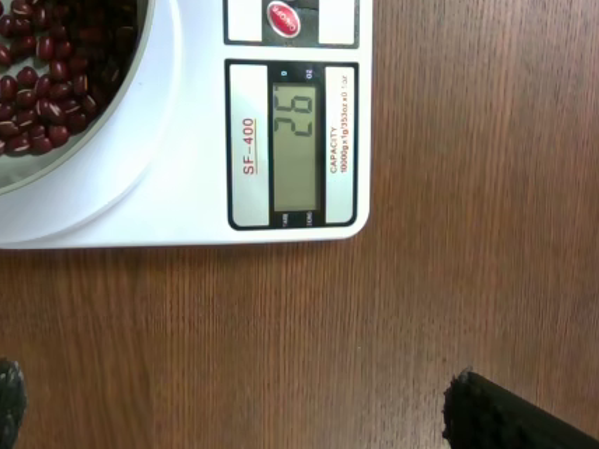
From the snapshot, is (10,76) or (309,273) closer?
(10,76)

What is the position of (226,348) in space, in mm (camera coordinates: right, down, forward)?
(-36, 60, 215)

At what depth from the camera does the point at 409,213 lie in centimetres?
22.3

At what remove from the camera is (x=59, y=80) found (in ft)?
0.475

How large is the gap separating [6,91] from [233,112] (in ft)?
0.268

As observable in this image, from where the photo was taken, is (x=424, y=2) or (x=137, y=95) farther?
(x=424, y=2)

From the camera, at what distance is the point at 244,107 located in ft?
0.601

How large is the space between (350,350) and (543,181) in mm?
124

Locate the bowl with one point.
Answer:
(3, 186)

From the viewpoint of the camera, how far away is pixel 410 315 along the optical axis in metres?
0.229

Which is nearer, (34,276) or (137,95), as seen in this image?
(137,95)

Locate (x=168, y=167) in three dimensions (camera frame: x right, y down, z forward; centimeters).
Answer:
(-5.2, -2.3, 17.7)

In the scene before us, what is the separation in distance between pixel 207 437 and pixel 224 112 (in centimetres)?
15.5

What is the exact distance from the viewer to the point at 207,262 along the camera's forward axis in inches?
8.22

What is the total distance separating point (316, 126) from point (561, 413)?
19.7cm

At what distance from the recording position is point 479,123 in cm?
22.5

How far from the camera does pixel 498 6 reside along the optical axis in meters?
0.221

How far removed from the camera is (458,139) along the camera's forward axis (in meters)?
0.224
